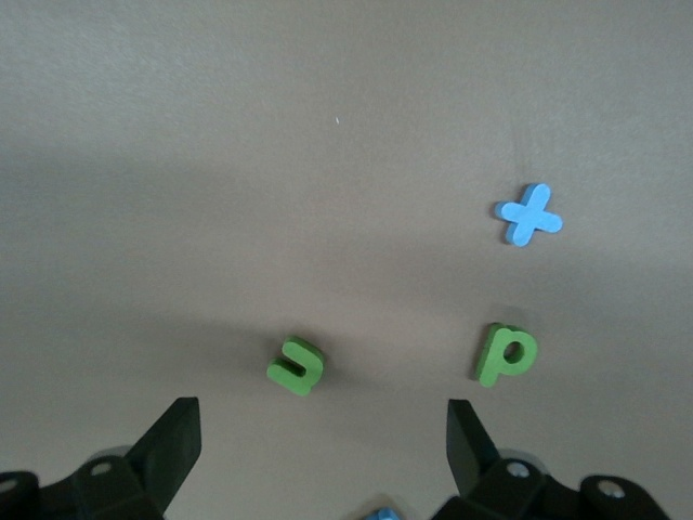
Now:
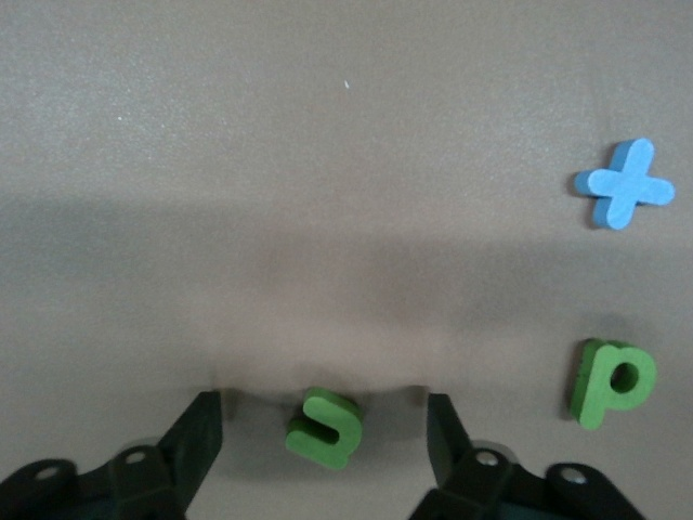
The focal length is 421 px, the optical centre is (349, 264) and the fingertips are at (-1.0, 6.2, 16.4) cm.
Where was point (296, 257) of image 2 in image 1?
[287, 240]
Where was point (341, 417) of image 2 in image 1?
[309, 358]
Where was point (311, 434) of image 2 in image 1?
[285, 368]
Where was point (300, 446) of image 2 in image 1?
[277, 376]
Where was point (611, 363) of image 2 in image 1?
[505, 341]
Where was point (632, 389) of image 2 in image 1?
[519, 361]
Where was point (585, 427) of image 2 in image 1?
[483, 385]
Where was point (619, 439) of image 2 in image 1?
[508, 396]
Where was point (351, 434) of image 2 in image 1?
[315, 371]
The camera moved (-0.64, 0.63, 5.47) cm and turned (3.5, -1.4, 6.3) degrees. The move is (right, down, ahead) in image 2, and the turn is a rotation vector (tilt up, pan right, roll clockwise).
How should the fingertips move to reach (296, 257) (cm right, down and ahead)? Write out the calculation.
Same point in image 1: (287, 240)
Lens distortion: small
Corrected for the turn = (287, 240) rotated by (-3.5, 1.4, -6.3) degrees = (297, 272)
Disparity in y = 272 − 257 = 15 px
Pixels from centre = 272 − 264 = 8 px
Depth = (focal length × move down − pixels from centre × move ahead) / disparity = (421 × 0.63 − 8 × 5.47) / 15 = (265.23 − 43.76) / 15 = 221.47 / 15 = 14.8 cm
Right of the camera = (x − centre x) × depth / focal length = (296 − 349) × 14.8 / 421 = -1.9 cm
Down from the camera = (y − centre y) × depth / focal length = (257 − 264) × 14.8 / 421 = -0.2 cm
From the fingertips = (right, down, depth) − fingertips = (-1.9, -0.2, 14.8) − (-1.0, 6.2, 16.4) = (-0.9, -6.4, -1.6) cm
Between the fingers? no
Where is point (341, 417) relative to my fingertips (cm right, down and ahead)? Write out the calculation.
Same point in image 1: (309, 358)
Lens distortion: small
Corrected for the turn = (309, 358) rotated by (-3.5, 1.4, -6.3) degrees = (331, 389)
Disparity in y = 389 − 417 = -28 px
Pixels from centre = 389 − 264 = 125 px
Depth = (focal length × move down − pixels from centre × move ahead) / disparity = (421 × 0.63 − 125 × 5.47) / (-28) = (265.23 − 683.75) / (-28) = -418.52 / (-28) = 14.9 cm
Right of the camera = (x − centre x) × depth / focal length = (341 − 349) × 14.9 / 421 = -0.3 cm
Down from the camera = (y − centre y) × depth / focal length = (417 − 264) × 14.9 / 421 = 5.4 cm
From the fingertips = (right, down, depth) − fingertips = (-0.3, 5.4, 14.9) − (-1.0, 6.2, 16.4) = (0.7, -0.8, -1.5) cm
Between the fingers? yes
